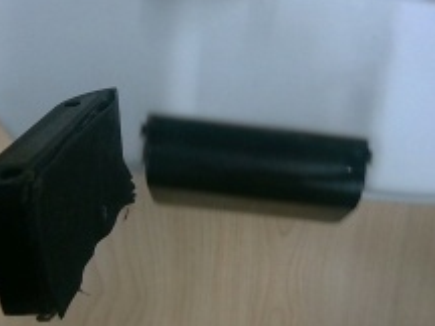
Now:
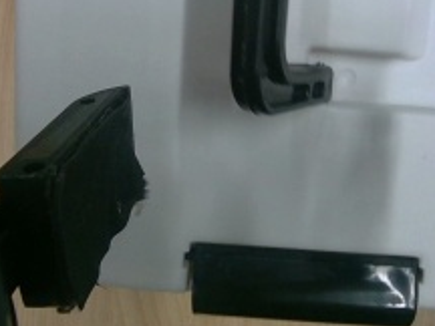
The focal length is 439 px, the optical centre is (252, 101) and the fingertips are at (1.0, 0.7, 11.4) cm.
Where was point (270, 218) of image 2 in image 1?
[226, 92]
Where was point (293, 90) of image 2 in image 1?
out of view
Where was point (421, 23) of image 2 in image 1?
out of view
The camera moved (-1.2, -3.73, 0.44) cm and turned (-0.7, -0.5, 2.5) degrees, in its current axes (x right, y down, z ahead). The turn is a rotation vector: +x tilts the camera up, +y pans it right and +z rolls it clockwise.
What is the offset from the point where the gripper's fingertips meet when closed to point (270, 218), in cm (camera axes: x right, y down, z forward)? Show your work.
Match in image 1: (226, 92)
Lens distortion: small
Without the rotation = (226, 92) rotated by (0.7, 0.5, -2.5) degrees = (229, 88)
Shift in y = 88 − 218 = -130 px
Pixels from centre = 88 − 101 = -13 px
Depth = (focal length × move down − pixels from centre × move ahead) / shift = (439 × (-3.73) − (-13) × 0.44) / (-130) = (-1637.47 − (-5.72)) / (-130) = -1631.75 / (-130) = 12.6 cm
Right of the camera = (x − centre x) × depth / focal length = (270 − 252) × 12.6 / 439 = 0.5 cm
Down from the camera = (y − centre y) × depth / focal length = (218 − 101) × 12.6 / 439 = 3.4 cm
Offset = (right, down, depth) − fingertips = (0.5, 3.4, 12.6) − (1.0, 0.7, 11.4) = (-0.5, 2.7, 1.2) cm
Between the fingers? no
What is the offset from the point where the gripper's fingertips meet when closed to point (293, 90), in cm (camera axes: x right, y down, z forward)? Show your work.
Match in image 1: out of view, so can't triangulate
Depth by eye ≈ 10.5 cm
Right of the camera = (x − centre x) × depth / focal length = (293 − 252) × 10.5 / 439 = 1.0 cm
Down from the camera = (y − centre y) × depth / focal length = (90 − 101) × 10.5 / 439 = -0.3 cm
Offset = (right, down, depth) − fingertips = (1.0, -0.3, 10.5) − (1.0, 0.7, 11.4) = (0.0, -1.0, -0.9) cm
Between the fingers? maybe
